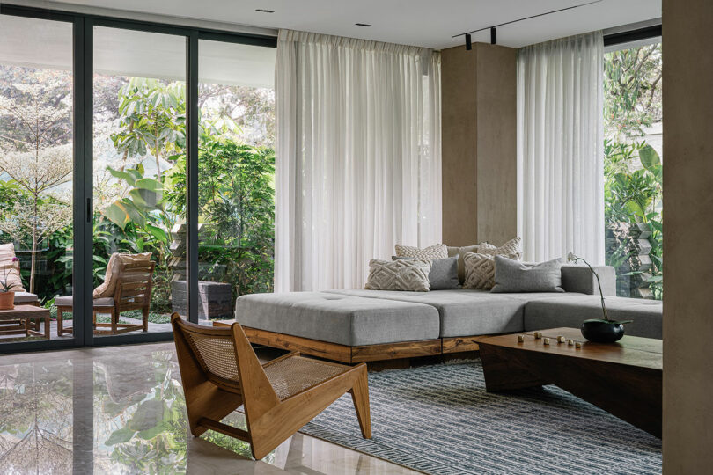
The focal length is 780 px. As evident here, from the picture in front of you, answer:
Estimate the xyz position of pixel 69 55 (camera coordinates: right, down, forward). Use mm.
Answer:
(-2268, -1434, 6117)

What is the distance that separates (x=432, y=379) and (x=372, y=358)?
1.32ft

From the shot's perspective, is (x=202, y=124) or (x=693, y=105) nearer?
(x=693, y=105)

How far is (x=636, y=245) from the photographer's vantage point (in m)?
6.99

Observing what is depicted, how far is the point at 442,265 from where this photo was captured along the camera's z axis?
21.2 feet

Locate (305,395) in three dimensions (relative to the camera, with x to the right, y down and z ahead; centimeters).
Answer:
(-21, 64, 316)

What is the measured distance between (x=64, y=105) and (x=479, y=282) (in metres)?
3.60

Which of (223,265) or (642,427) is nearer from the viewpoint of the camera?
(642,427)

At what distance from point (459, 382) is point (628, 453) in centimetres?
158

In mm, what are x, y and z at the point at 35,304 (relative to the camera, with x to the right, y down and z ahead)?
(-2480, 521, 5992)

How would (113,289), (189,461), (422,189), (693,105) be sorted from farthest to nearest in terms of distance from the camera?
(422,189) → (113,289) → (189,461) → (693,105)

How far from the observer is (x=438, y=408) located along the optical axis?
13.1ft

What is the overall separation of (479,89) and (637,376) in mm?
4341

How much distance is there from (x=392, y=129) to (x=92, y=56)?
280 cm

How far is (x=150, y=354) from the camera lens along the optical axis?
230 inches

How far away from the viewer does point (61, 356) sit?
570 centimetres

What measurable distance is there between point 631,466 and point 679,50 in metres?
1.59

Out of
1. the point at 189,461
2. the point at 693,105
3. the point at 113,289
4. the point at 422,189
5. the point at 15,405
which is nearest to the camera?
the point at 693,105

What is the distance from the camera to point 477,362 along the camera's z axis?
5.36 metres

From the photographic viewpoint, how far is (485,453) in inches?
125

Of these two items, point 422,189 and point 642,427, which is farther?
point 422,189

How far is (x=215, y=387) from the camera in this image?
3.52 metres

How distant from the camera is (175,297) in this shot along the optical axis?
6.53 metres
